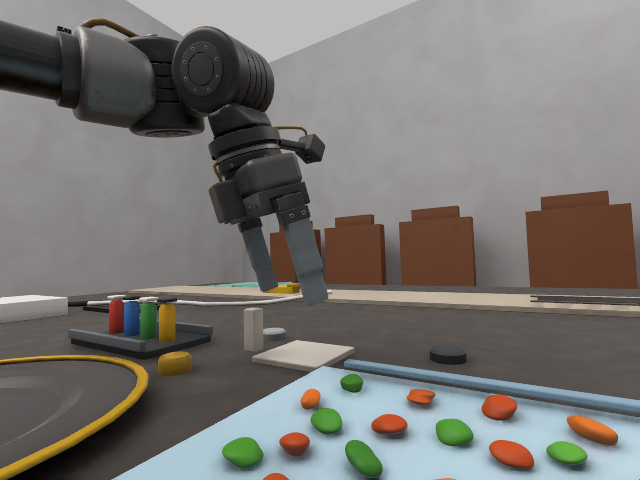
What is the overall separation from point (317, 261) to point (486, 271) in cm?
239.5

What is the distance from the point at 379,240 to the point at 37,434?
2292 mm

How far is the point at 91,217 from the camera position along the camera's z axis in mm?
2329

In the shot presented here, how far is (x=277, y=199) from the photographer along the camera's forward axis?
27.7 cm

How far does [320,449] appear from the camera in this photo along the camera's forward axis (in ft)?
0.69

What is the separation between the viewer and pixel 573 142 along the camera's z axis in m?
2.15

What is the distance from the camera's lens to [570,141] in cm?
215.3

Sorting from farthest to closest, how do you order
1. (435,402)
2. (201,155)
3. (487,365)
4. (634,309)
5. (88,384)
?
(201,155) > (634,309) > (487,365) > (88,384) > (435,402)

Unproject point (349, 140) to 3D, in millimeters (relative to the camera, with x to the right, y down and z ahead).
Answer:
(257, -866, 2975)

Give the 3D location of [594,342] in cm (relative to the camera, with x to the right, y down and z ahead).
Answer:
(37.9, 14.1, 47.1)

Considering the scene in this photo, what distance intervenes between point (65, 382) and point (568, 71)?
2.86 metres

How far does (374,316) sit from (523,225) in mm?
1989

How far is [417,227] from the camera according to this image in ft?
7.52

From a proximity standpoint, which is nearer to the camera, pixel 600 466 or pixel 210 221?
pixel 600 466

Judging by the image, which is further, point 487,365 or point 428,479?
point 487,365

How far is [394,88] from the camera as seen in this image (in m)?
2.78

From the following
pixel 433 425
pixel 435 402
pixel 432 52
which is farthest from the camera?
pixel 432 52

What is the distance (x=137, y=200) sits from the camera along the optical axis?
8.563ft

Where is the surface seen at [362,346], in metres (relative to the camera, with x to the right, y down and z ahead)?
(0.060, 0.151, 0.484)

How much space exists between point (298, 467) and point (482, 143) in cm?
263.9

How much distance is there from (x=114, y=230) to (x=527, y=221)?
2.71m

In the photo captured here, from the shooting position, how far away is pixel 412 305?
2.810 ft
